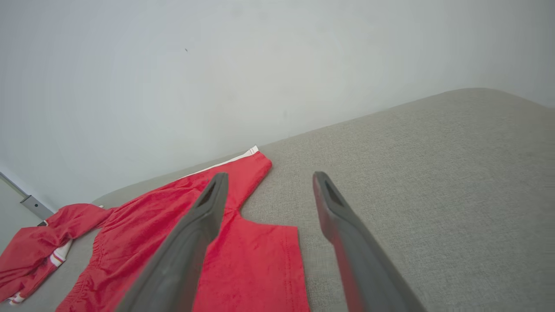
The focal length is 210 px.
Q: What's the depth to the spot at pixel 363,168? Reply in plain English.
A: That's 29.6 centimeters.
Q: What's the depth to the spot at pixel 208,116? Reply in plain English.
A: That's 60.8 centimeters.
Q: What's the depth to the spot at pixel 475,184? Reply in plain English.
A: That's 22.4 centimeters.
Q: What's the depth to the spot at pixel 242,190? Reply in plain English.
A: That's 31.9 centimeters.
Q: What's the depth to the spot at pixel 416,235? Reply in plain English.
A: That's 20.4 centimeters.
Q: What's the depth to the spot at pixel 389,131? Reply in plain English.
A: That's 35.2 centimeters.
